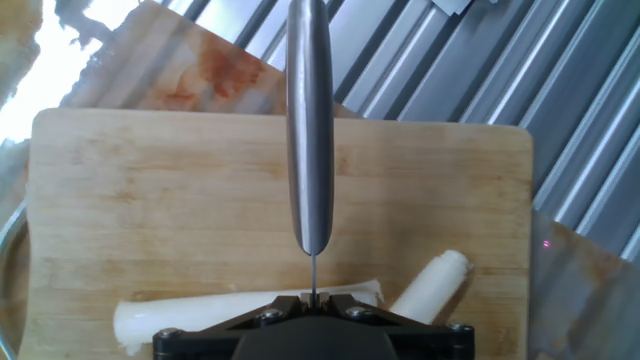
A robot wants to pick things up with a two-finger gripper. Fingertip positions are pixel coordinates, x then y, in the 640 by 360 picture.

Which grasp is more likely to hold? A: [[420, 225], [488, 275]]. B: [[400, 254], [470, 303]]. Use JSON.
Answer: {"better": "B", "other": "slips"}

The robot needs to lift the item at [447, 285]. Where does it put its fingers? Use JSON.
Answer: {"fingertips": [[404, 261], [460, 305]]}

